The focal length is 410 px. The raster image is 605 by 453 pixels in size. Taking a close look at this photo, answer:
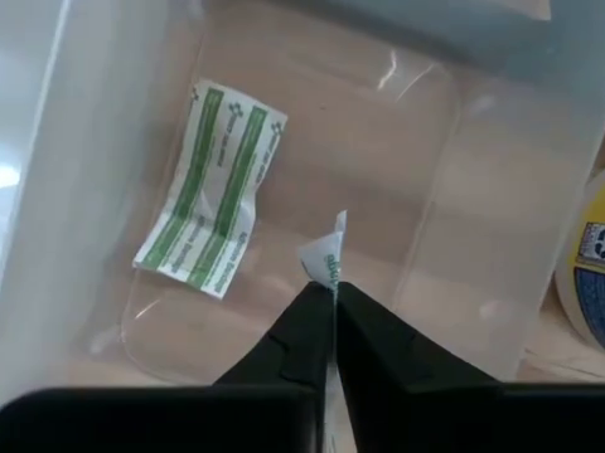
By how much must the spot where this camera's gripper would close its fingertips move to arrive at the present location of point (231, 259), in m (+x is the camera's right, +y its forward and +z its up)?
(-0.040, 0.071, 0.004)

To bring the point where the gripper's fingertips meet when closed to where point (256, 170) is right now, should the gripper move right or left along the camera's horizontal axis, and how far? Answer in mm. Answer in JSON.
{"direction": "left", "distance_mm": 29}

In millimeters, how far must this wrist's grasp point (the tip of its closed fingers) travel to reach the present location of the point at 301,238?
82

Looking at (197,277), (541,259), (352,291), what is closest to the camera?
(352,291)

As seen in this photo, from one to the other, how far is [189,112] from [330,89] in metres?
0.064

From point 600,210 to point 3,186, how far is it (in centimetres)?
25.8

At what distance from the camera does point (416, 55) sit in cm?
18.5

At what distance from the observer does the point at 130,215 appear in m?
0.182

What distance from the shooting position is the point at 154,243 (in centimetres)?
17.6

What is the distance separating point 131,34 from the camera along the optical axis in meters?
0.171

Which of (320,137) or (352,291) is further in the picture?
(320,137)

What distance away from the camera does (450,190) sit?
0.631ft

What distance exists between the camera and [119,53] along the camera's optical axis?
0.171m

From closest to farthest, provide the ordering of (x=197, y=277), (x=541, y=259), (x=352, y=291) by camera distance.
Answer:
(x=352, y=291) < (x=197, y=277) < (x=541, y=259)

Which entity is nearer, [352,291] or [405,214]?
[352,291]

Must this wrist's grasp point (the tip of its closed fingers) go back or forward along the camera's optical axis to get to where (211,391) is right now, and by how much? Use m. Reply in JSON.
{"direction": "back", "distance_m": 0.074}

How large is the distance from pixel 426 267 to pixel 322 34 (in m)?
0.116

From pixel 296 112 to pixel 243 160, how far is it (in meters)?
0.033

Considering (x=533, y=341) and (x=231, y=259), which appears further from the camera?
(x=533, y=341)

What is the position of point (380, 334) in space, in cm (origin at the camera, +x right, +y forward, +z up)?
(1.4, 7.5, -2.0)

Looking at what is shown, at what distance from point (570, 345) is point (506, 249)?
0.197 feet

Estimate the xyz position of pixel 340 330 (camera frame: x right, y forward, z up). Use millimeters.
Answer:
(9, 92, -23)

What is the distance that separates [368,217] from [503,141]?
2.82 inches

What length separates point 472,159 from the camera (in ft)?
0.628

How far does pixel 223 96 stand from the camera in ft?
0.562

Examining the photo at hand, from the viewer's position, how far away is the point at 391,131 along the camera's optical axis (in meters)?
0.188

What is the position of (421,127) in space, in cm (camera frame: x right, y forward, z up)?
(5.4, 18.9, 4.5)
